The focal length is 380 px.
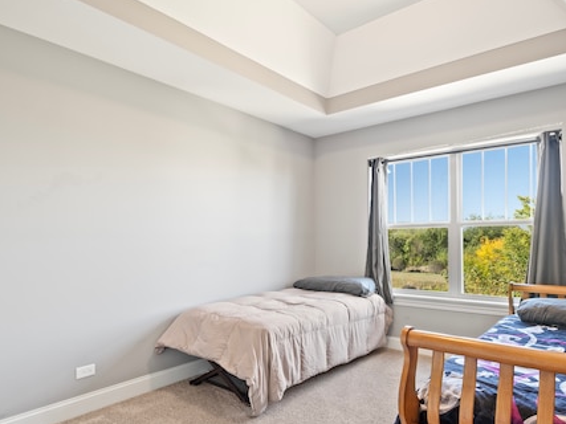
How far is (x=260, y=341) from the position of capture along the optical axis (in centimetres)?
246

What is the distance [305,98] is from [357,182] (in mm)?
1163

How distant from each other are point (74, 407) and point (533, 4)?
3988mm

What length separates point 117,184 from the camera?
2815 mm

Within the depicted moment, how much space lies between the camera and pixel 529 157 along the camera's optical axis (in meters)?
3.26

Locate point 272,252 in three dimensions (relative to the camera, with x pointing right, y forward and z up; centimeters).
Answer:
(-10, 398, -43)

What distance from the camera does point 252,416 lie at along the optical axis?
2.39m

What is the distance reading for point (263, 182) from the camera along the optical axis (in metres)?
3.92

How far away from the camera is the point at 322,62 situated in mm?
3459

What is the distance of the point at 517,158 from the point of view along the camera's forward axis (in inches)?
131

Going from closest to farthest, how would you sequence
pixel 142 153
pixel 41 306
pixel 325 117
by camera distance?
pixel 41 306 < pixel 142 153 < pixel 325 117

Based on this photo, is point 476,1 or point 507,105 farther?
point 507,105

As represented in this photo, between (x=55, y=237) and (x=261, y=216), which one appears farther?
(x=261, y=216)

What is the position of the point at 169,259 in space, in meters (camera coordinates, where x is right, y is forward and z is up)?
(-0.91, 3.09, -0.39)

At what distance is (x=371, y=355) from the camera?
3.55 metres

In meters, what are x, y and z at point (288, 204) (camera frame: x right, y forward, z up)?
(0.07, 4.21, 0.07)

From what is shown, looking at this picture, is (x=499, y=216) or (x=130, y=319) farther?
(x=499, y=216)

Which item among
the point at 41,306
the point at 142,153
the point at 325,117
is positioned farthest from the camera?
the point at 325,117

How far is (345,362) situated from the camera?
3124 mm

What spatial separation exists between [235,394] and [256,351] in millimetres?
547

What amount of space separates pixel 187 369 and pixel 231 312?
0.73 m

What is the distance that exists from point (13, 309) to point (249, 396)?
4.96 feet

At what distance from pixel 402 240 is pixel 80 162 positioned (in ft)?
9.94
